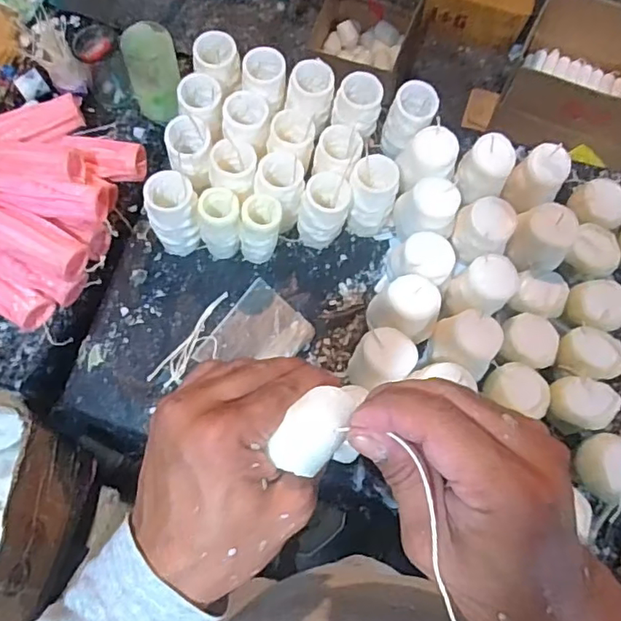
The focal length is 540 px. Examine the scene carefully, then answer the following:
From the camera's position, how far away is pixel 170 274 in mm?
747

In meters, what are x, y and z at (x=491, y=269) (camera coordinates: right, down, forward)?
(0.221, -0.050, 0.664)

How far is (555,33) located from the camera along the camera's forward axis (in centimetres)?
129.3

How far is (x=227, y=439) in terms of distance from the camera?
0.778ft

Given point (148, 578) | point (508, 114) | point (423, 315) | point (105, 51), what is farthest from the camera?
point (508, 114)

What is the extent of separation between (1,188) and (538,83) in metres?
1.078

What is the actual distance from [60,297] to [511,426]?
0.625 meters

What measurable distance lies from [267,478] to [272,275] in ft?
1.718

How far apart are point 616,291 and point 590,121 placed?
0.676 m

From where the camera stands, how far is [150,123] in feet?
2.733

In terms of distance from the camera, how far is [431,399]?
0.231 m

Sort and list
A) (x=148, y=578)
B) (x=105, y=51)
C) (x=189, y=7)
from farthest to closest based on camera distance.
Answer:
(x=189, y=7) > (x=105, y=51) > (x=148, y=578)

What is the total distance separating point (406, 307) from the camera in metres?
0.643

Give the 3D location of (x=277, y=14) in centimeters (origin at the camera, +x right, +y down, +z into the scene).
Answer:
(-10.9, -97.2, 179.0)

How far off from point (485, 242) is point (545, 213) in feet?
0.263

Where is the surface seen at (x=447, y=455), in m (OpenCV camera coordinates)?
(0.054, 0.058, 0.217)

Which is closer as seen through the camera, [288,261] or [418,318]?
[418,318]

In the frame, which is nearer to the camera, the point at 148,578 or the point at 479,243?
the point at 148,578

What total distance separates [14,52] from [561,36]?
1173 millimetres

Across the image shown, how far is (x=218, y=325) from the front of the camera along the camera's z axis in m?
0.724

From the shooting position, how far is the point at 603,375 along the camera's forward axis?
0.670 meters

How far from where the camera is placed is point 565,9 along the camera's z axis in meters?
1.253
